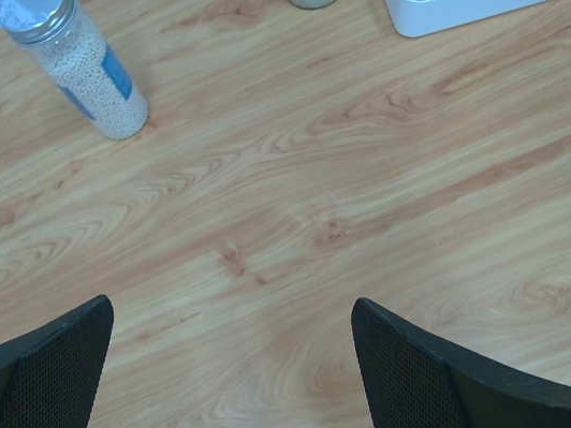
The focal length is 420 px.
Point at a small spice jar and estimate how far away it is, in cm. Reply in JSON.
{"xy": [47, 23], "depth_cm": 30.5}
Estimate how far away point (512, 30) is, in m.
0.375
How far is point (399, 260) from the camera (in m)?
0.339
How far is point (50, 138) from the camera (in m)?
0.462
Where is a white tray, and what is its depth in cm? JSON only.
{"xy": [450, 9], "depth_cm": 36.6}
